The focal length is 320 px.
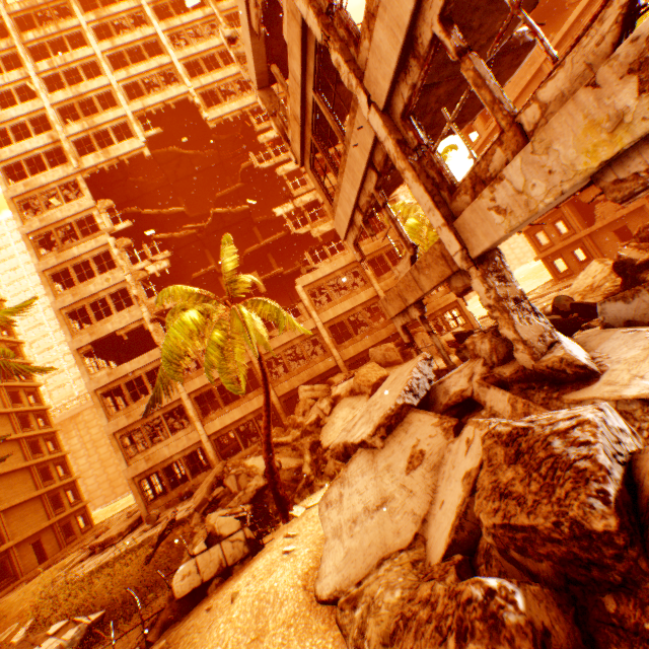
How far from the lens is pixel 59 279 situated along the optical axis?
2339 centimetres

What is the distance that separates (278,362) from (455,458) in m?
25.9

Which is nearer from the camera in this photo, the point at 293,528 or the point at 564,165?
the point at 564,165

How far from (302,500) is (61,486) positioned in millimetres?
38971

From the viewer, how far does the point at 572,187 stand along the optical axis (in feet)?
11.1

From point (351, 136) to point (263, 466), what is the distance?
12.5 m

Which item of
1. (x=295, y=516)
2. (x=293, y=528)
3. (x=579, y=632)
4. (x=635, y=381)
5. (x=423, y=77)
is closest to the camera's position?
(x=579, y=632)

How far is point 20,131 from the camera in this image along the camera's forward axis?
25031 mm

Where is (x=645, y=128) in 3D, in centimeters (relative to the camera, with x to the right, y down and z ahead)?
(261, -160, 264)

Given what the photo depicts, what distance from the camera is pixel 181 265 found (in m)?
30.7

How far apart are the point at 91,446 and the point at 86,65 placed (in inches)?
2418

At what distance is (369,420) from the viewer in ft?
24.1

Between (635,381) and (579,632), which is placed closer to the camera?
(579,632)

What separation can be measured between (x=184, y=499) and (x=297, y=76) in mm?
21934

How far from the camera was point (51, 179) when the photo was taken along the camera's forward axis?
23.1 meters

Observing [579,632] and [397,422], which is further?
[397,422]

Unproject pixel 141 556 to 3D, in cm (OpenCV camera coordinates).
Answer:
(-743, 941, 1317)

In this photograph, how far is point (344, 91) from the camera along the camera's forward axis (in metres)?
9.26

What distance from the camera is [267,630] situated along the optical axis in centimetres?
481

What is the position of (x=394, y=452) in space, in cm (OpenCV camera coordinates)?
(133, 242, 611)

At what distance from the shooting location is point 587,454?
89.4 inches

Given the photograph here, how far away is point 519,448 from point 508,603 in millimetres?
1261

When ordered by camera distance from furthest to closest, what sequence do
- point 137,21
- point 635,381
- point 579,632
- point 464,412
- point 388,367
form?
point 137,21
point 388,367
point 464,412
point 635,381
point 579,632
